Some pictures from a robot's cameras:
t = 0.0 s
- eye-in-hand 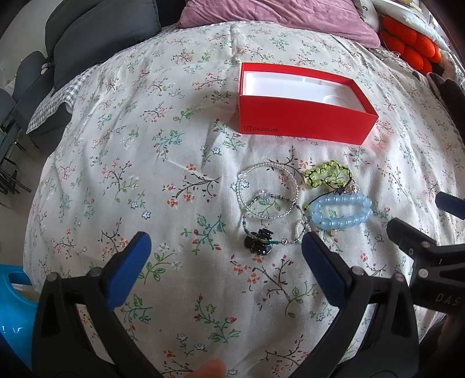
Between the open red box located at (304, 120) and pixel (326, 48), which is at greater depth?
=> pixel (326, 48)
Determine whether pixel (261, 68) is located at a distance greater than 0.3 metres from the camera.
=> no
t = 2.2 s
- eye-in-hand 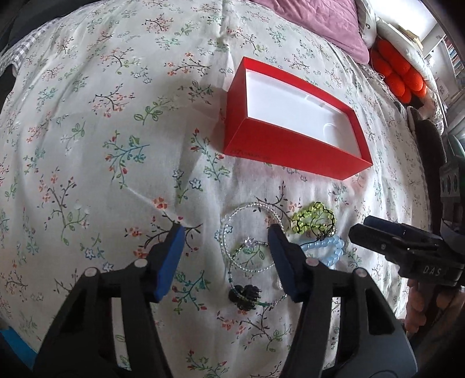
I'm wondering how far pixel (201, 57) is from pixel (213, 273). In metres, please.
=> 0.258 metres
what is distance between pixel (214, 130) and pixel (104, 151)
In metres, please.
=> 0.108 metres
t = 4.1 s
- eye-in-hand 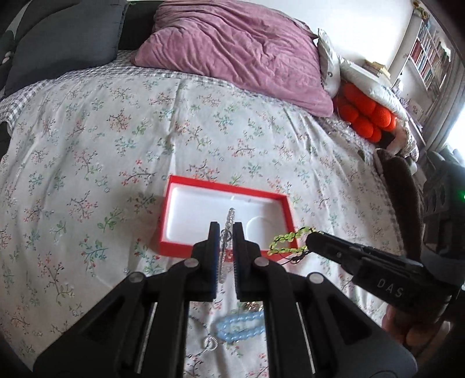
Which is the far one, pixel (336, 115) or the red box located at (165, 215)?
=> pixel (336, 115)
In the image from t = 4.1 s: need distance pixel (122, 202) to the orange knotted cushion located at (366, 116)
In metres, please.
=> 1.028 metres
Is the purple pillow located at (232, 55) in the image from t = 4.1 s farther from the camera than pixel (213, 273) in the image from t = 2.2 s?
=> yes
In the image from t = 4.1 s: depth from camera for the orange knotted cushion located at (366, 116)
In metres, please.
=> 0.648 metres
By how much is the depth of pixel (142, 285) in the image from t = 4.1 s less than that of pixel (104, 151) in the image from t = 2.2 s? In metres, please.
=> 0.075 metres
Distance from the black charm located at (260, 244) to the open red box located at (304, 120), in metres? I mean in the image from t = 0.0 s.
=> 0.143 metres
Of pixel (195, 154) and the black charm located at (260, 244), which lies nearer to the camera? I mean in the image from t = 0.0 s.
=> the black charm located at (260, 244)
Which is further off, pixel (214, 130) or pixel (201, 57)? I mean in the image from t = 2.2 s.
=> pixel (201, 57)
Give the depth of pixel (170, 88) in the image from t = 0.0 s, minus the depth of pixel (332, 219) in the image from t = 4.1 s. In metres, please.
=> -0.065 metres
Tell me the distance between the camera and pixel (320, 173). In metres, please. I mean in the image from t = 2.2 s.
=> 0.193 metres
